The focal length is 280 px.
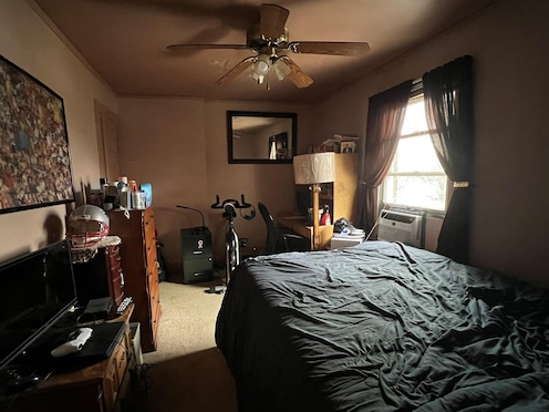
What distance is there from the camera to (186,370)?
74.2 inches

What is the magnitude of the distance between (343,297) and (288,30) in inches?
74.5

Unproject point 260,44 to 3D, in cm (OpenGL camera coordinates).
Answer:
(-10, 109, -192)

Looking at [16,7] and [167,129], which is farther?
[167,129]

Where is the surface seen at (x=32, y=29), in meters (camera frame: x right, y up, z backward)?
(-1.45, 1.05, -1.61)

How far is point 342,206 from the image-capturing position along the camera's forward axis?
132 inches

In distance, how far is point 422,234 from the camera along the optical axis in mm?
2558

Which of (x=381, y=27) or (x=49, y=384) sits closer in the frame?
(x=49, y=384)

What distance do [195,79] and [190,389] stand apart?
296 cm

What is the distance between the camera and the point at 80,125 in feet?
7.46

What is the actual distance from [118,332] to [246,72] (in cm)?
275

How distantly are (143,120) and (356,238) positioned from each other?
10.3 ft

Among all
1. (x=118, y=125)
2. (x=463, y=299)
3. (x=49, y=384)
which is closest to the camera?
(x=49, y=384)

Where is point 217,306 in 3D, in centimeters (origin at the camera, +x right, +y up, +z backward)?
(-62, -106, -287)

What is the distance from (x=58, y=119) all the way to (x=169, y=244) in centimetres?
243

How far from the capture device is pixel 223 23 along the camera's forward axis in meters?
1.99

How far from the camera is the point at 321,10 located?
1889 millimetres

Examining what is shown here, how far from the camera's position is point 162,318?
2584 millimetres

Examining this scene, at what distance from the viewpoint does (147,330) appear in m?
2.04

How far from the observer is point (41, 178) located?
1.50 meters

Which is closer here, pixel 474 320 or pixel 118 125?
pixel 474 320

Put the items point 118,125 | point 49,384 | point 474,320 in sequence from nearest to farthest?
1. point 49,384
2. point 474,320
3. point 118,125

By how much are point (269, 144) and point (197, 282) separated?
2.33 metres
